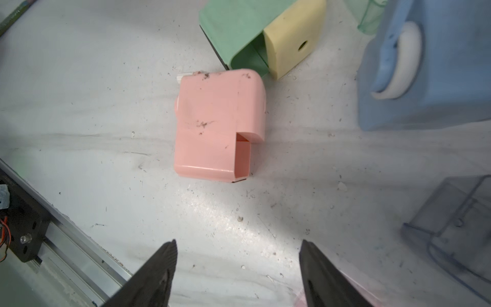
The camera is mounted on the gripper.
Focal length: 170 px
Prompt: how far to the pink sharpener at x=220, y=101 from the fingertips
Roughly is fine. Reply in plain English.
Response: The gap from the gripper tips to the pink sharpener is around 0.09 m.

